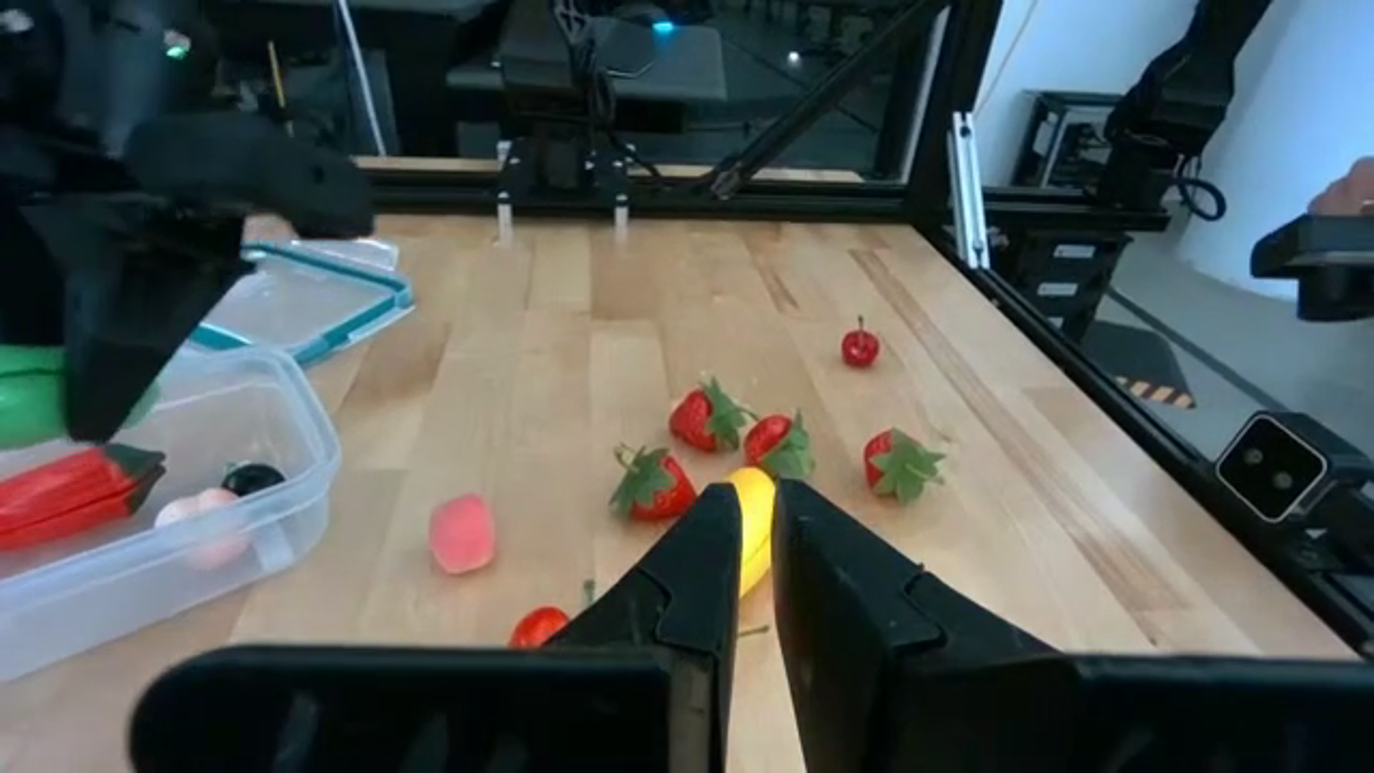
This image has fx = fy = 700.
1. Which way do you tap the pink ball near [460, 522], left or right in this view, to open the gap between it and the red pepper near [78, 492]?
Right
2. Approaching the red pepper near [78, 492] to sweep it apart from the pink ball: come at it from the right or left, in camera terms?
Right
